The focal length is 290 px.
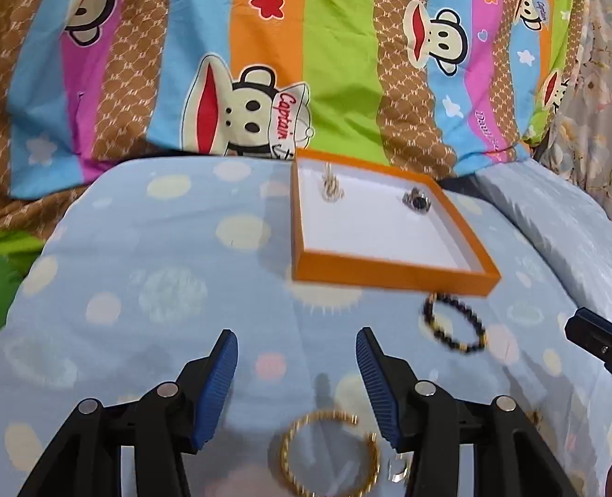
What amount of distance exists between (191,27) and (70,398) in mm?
485

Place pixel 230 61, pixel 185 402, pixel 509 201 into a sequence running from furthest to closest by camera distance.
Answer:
pixel 509 201, pixel 230 61, pixel 185 402

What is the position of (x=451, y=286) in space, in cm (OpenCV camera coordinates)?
(13.4, 3.4, 23.8)

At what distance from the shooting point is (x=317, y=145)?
461 millimetres

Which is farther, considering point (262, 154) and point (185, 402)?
point (262, 154)

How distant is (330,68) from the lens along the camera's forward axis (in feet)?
1.395

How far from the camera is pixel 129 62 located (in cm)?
34.7

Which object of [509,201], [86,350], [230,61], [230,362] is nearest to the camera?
[230,362]

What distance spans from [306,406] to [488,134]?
72.3 cm

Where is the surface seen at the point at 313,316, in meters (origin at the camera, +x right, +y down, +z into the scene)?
(0.006, 0.049, 0.203)

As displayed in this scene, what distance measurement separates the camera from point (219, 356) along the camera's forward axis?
0.092 meters

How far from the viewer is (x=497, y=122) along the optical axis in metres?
0.590

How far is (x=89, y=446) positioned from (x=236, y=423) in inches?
4.17

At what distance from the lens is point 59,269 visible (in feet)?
0.578

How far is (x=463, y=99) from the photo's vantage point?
54.0cm

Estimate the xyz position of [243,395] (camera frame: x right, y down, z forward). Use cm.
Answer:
(-3.6, 8.6, 15.0)

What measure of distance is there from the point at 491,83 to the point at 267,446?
2.973ft

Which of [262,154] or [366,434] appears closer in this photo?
[366,434]

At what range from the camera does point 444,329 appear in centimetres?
21.4

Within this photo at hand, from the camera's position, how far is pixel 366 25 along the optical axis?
0.427 m

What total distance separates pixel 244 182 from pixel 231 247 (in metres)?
0.114

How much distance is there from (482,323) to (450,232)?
5.72 inches

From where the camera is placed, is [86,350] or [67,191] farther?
[67,191]
